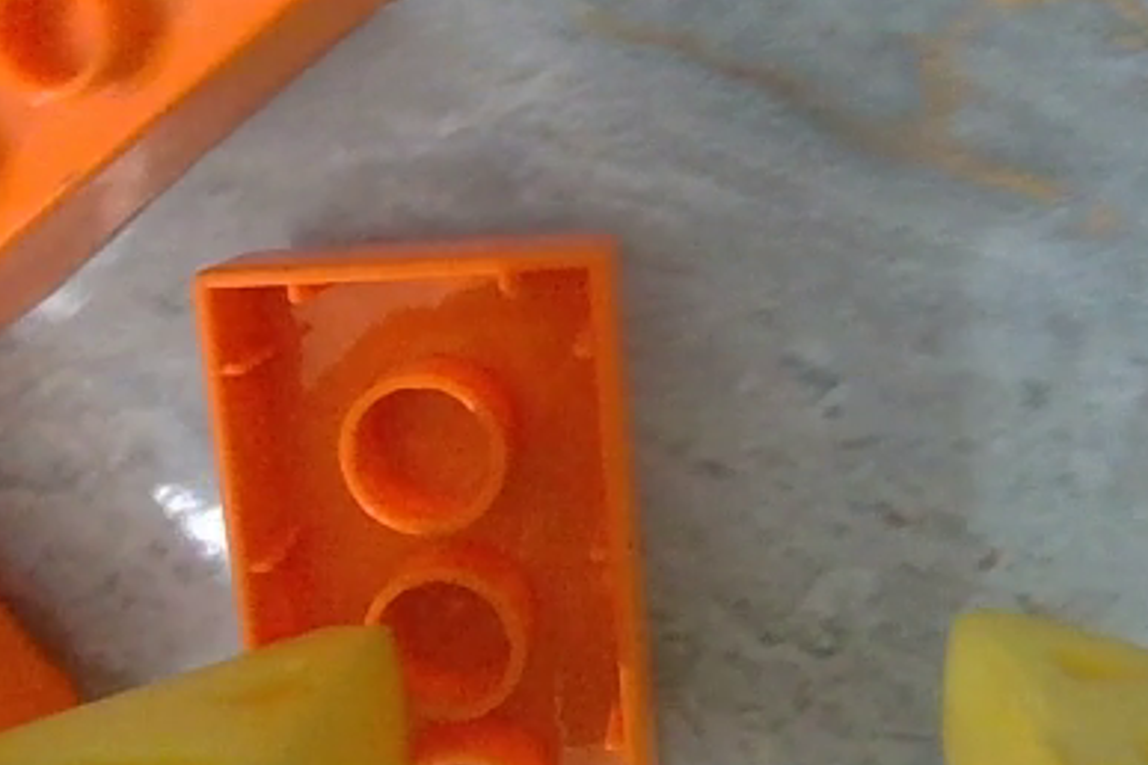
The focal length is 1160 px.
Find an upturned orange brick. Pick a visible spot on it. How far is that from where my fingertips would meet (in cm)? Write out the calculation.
Where the fingertips would meet: pixel (675, 673), depth ≈ 9.3 cm
Upturned orange brick: pixel (437, 535), depth ≈ 9.9 cm
Ahead = object depth - fingertip depth = 9.9 - 9.3 = 0.6 cm
Right of the fingertips ≈ -2.0 cm
Down from the fingertips ≈ -1.0 cm
Distance = √(ahead² + right² + down²) = √(0.6² + (-2.0)² + (-1.0)²) = 2.3 cm
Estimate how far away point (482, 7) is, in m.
0.097
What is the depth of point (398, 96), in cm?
9.8
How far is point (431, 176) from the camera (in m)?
0.099
